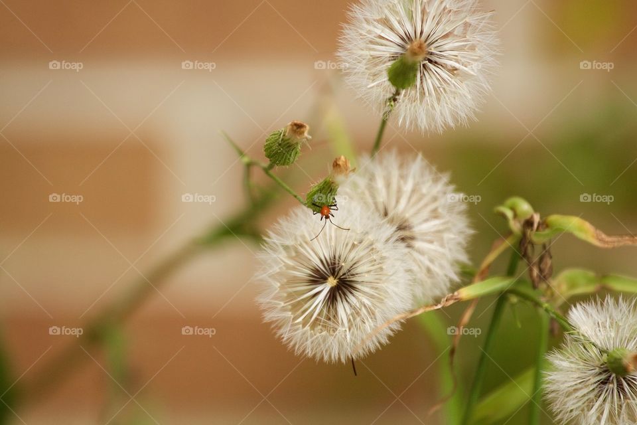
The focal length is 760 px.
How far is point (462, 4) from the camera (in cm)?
12.4
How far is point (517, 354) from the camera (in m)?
0.160
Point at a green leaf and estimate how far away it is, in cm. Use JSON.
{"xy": [485, 287], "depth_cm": 11.7}
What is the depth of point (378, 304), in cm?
11.8
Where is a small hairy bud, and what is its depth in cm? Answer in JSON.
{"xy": [286, 143], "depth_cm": 11.9}
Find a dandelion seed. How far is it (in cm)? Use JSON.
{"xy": [332, 283], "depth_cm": 11.7}
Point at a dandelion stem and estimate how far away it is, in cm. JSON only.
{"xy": [262, 167], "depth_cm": 12.4}
